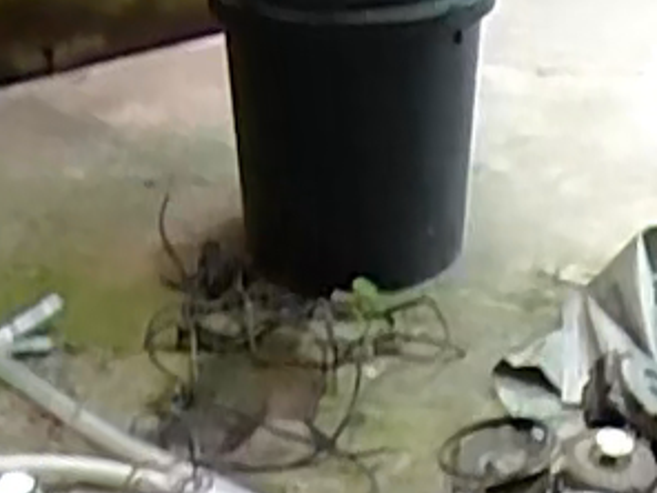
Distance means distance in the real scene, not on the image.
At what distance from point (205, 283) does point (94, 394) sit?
9.34 inches

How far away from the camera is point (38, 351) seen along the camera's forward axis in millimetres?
1236

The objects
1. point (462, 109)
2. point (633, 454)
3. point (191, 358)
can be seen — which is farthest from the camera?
point (462, 109)

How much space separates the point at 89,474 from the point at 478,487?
329 millimetres

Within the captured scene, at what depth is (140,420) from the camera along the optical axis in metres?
1.12

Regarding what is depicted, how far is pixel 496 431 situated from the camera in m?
1.00

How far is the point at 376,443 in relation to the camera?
107.9 centimetres

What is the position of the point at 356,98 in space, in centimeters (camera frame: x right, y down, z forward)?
(3.0, -15.7, 132.8)

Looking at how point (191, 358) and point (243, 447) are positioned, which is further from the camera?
point (191, 358)

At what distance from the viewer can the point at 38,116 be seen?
1.64 m

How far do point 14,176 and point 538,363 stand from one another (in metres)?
0.74

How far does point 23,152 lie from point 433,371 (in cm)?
67.9

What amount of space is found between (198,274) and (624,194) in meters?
0.53

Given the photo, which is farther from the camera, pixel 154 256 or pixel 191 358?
pixel 154 256

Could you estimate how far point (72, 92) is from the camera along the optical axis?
1.64 meters

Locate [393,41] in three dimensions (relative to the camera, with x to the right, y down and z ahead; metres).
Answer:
(0.065, -0.204, 1.232)

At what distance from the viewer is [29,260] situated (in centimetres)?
139.3

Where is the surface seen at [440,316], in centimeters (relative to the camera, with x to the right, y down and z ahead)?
(11.2, 7.0, 123.4)

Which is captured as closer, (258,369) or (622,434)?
(622,434)

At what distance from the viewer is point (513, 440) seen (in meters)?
1.00

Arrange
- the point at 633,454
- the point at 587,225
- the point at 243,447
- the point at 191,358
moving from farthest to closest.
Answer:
the point at 587,225 > the point at 191,358 > the point at 243,447 > the point at 633,454

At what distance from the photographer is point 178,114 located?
5.532 feet

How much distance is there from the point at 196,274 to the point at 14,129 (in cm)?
38.2
